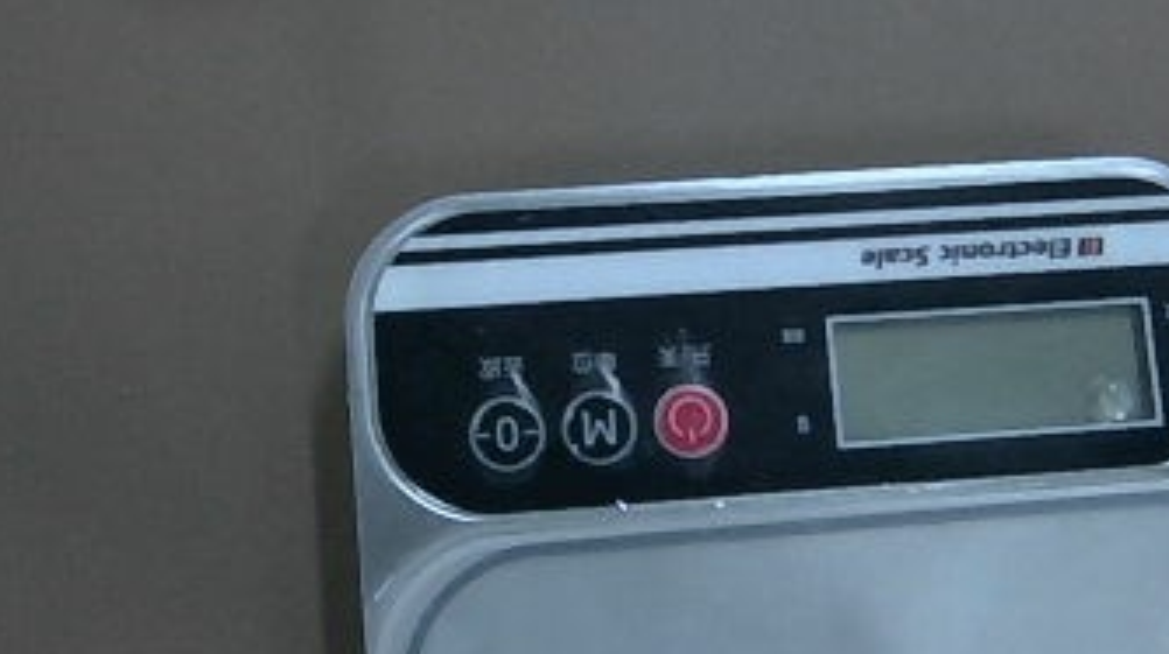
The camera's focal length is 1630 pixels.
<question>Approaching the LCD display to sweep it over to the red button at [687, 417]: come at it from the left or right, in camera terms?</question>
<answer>right</answer>
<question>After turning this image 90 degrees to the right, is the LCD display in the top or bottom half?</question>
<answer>bottom</answer>
